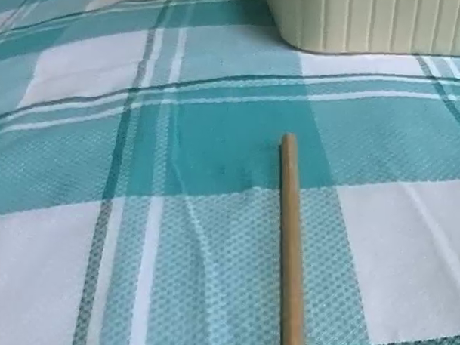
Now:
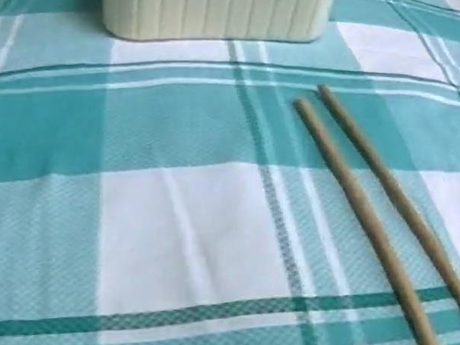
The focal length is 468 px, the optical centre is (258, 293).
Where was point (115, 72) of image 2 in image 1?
[313, 84]
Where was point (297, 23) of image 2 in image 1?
out of view
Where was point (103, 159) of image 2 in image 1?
[332, 172]
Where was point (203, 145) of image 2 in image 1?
[434, 159]
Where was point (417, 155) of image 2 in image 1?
out of view
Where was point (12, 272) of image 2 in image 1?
[254, 296]
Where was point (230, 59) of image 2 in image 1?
[425, 73]
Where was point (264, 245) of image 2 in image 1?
out of view
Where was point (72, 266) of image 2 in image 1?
[329, 289]
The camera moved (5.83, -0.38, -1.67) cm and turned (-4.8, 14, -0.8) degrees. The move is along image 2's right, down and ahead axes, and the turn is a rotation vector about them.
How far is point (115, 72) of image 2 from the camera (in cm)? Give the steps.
Match in image 1: (313, 84)
Lens distortion: too large to triangulate
Depth ≈ 24.0 cm
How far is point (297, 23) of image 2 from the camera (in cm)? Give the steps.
Match in image 1: out of view, so can't triangulate
Depth ≈ 27.6 cm
